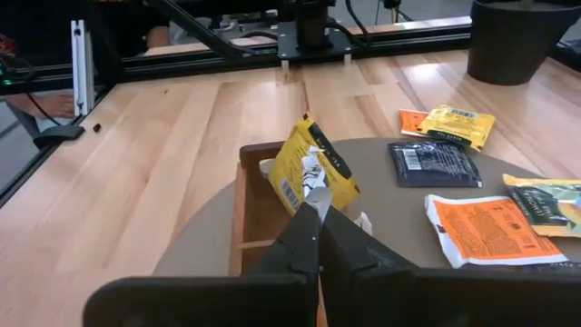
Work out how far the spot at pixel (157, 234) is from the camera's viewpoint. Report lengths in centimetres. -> 25.7 centimetres.
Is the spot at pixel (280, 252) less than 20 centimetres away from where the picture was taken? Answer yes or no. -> Yes.
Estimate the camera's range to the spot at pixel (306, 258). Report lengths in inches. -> Looks like 2.5 inches.
